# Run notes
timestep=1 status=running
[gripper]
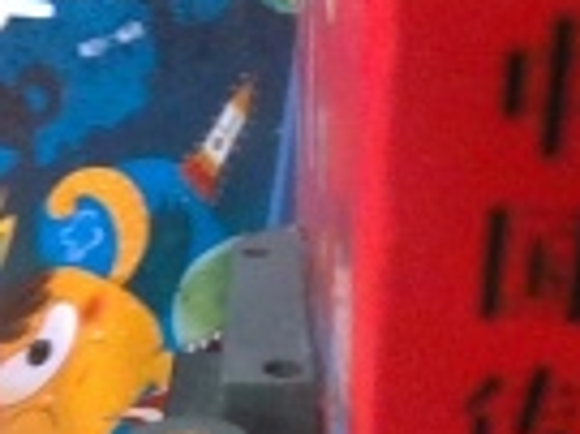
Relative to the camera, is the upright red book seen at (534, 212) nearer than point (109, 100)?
Yes.

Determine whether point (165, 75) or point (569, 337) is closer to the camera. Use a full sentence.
Between point (165, 75) and point (569, 337), the one closer to the camera is point (569, 337).

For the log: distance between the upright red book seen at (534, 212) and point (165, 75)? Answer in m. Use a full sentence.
The distance of the upright red book seen at (534, 212) from point (165, 75) is about 0.255 m.

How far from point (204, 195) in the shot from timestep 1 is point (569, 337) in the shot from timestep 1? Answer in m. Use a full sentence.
Point (204, 195) in the shot from timestep 1 lies at a distance from point (569, 337) in the shot from timestep 1 of about 0.272 m.

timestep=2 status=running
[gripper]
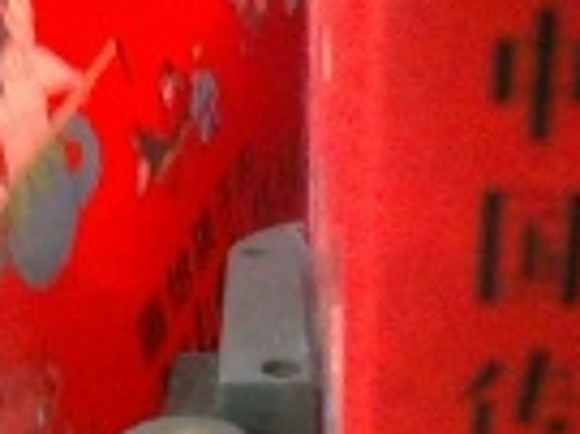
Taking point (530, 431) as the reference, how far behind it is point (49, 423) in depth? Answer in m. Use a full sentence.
The depth offset of point (49, 423) relative to point (530, 431) is 0.051 m.

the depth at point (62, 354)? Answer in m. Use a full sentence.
Point (62, 354) sits 0.109 m from the camera.

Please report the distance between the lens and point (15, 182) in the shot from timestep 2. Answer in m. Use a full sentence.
The camera is separated from point (15, 182) in the shot from timestep 2 by 0.100 m.

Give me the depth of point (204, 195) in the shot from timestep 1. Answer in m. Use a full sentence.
Measured from the camera, point (204, 195) in the shot from timestep 1 is 0.313 m away.

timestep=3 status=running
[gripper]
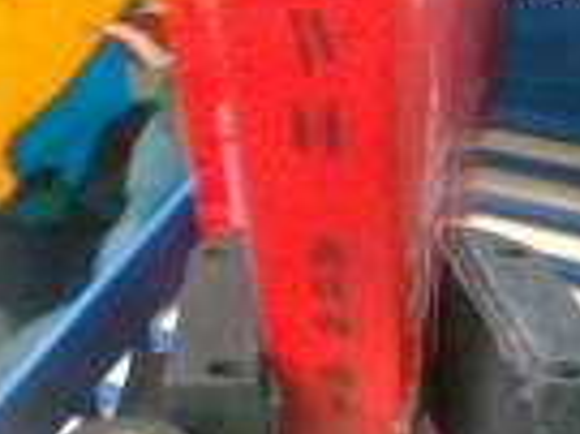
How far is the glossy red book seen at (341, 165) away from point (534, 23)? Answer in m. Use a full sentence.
The 3D distance between the glossy red book seen at (341, 165) and point (534, 23) comes to 0.275 m.

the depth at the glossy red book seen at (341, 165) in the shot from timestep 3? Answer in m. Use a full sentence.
The glossy red book seen at (341, 165) in the shot from timestep 3 sits 0.065 m from the camera.

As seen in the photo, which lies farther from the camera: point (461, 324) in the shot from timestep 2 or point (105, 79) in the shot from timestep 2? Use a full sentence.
Between point (461, 324) in the shot from timestep 2 and point (105, 79) in the shot from timestep 2, the more distant from the lens is point (105, 79) in the shot from timestep 2.

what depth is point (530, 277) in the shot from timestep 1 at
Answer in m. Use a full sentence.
The z-distance from the camera to point (530, 277) in the shot from timestep 1 is 0.043 m.

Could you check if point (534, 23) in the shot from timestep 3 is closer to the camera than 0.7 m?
Yes.

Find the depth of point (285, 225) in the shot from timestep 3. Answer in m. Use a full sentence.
The camera sees point (285, 225) in the shot from timestep 3 at a depth of 0.069 m.

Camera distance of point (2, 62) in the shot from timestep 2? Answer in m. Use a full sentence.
Looking through the camera, point (2, 62) in the shot from timestep 2 is about 0.095 m away.

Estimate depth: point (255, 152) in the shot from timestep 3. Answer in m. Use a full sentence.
Point (255, 152) in the shot from timestep 3 has a depth from the camera of 0.066 m.

